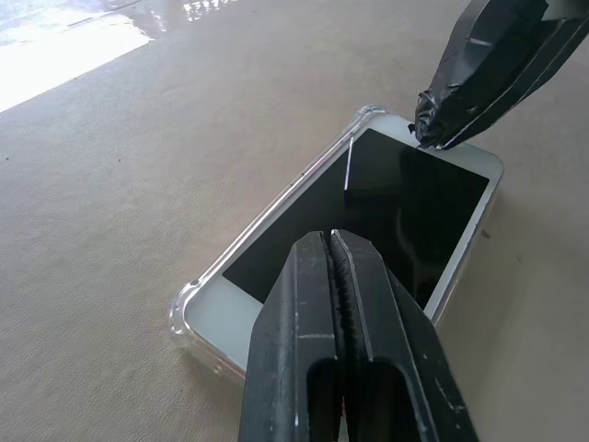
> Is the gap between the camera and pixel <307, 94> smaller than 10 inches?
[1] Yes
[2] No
1
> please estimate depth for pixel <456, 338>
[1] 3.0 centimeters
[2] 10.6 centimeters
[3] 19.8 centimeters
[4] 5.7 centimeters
2
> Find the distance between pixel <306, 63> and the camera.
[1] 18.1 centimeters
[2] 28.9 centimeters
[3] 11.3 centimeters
1
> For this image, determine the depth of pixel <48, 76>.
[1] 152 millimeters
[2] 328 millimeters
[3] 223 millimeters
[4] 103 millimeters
1
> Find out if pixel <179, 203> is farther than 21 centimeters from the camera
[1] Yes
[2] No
2
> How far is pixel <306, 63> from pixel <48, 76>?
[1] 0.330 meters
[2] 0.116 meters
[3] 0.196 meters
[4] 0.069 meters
2
